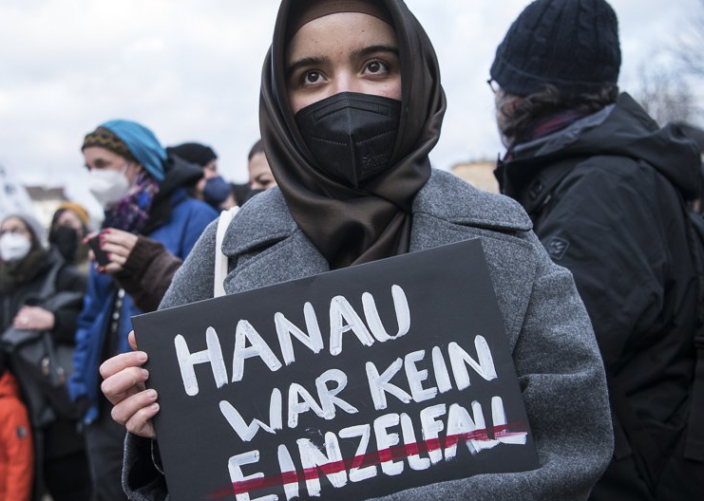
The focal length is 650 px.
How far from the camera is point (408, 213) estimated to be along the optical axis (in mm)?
1567

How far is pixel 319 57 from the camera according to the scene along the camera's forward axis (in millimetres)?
1568

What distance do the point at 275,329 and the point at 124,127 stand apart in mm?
2233

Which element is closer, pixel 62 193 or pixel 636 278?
pixel 636 278

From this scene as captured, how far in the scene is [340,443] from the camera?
50.2 inches

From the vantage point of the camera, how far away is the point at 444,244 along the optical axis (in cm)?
145

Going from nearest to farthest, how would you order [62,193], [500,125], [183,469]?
1. [183,469]
2. [500,125]
3. [62,193]

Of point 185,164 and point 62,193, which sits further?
point 62,193

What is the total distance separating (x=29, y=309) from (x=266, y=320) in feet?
10.7

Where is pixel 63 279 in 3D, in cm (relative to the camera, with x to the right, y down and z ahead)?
(-202, 20, 445)

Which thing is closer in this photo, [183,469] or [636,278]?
[183,469]

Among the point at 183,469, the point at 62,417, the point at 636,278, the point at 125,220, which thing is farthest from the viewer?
the point at 62,417

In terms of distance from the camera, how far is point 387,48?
1.58 m

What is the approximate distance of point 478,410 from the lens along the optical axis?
1.29 metres

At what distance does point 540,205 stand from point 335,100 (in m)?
0.98

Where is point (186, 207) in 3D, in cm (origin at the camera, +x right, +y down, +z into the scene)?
(-83, -22, 321)

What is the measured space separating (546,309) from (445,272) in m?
0.28

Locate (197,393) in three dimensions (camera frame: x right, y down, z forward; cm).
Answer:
(-31, 29, 128)

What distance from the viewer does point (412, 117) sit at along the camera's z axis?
1522mm

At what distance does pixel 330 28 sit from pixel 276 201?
0.43 meters

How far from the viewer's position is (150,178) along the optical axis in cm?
318

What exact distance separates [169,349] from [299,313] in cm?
27

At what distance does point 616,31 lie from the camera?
2403mm
